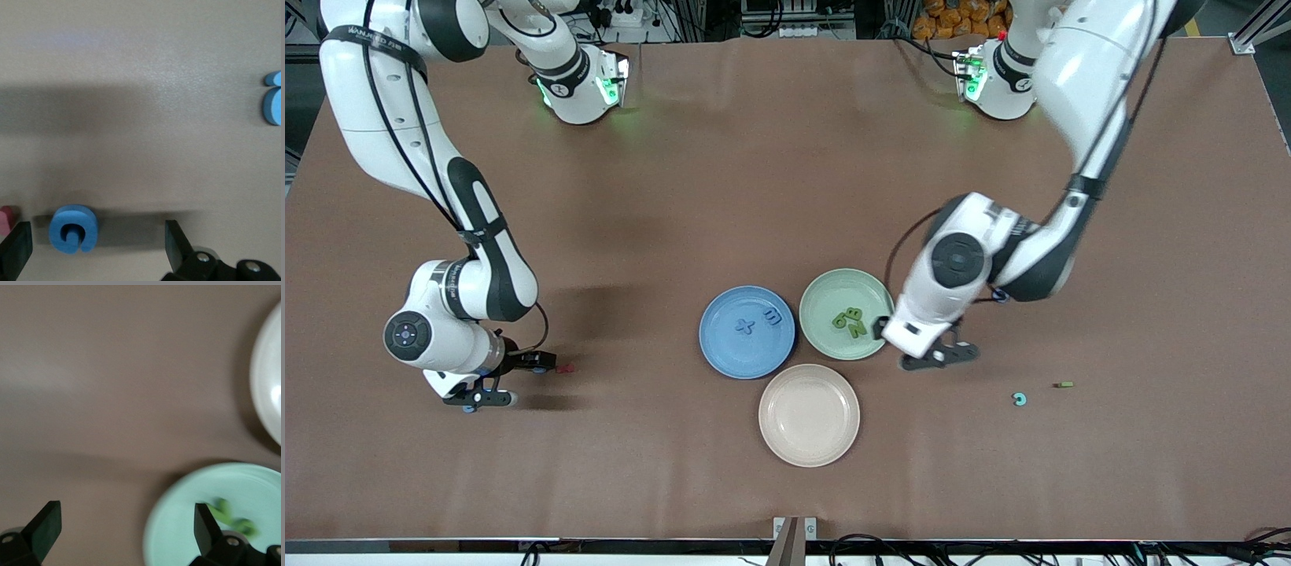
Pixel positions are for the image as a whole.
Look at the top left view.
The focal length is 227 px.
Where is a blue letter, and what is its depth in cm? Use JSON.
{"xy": [73, 228], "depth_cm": 14.7}
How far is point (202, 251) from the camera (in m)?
0.106
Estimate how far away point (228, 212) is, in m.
0.150
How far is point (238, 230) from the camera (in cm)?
15.2
